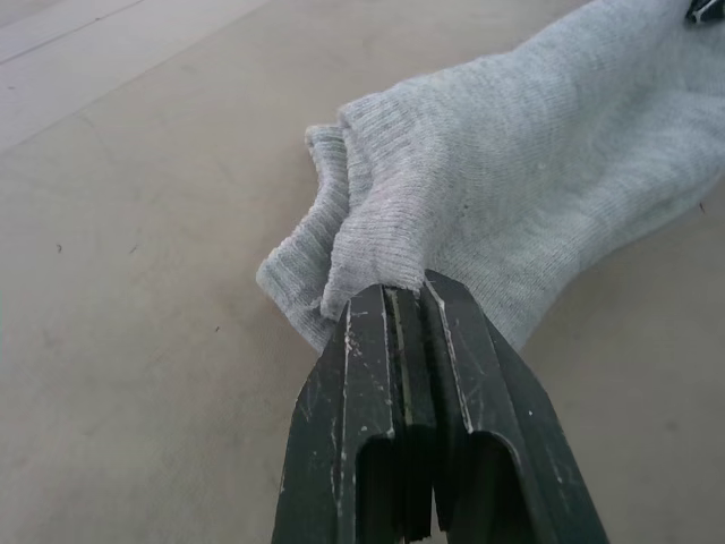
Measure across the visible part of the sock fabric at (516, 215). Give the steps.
Physical size: about 7.1 cm
Opposite edges: (455, 66), (552, 301)
Apparent size = sqrt((552 - 455)^2 + (301 - 66)^2) = 254 px
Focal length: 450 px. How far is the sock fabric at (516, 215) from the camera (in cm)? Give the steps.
Distance = focal length * physical size / apparent size = 450 * 7.1 / 254 = 12.6 cm
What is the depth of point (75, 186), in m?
0.141
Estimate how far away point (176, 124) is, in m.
0.158
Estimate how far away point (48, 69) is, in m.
0.162
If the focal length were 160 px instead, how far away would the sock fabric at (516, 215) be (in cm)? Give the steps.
Distance = focal length * physical size / apparent size = 160 * 7.1 / 254 = 4.5 cm
